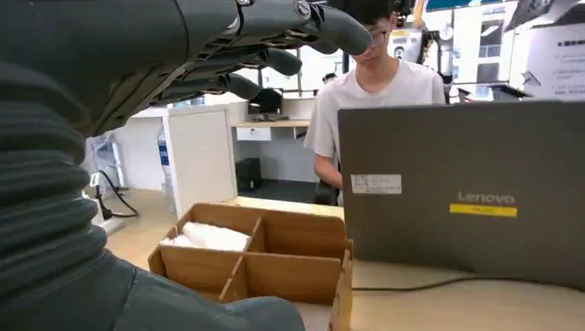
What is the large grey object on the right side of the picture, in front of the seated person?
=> It is a Lenovo laptop, seen from behind its screen.
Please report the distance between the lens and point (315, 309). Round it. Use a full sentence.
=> The depth at point (315, 309) is 11 inches.
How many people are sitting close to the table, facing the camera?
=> There is one person sitting close to the table.
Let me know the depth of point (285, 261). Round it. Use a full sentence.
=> From where the picture was taken, point (285, 261) is about 11 inches away.
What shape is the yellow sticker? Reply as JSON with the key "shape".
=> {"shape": "rectangle"}
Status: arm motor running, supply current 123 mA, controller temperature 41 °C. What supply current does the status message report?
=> 123 mA
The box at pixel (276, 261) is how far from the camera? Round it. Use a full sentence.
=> Along the camera's viewing axis, the box at pixel (276, 261) is 11 inches out.
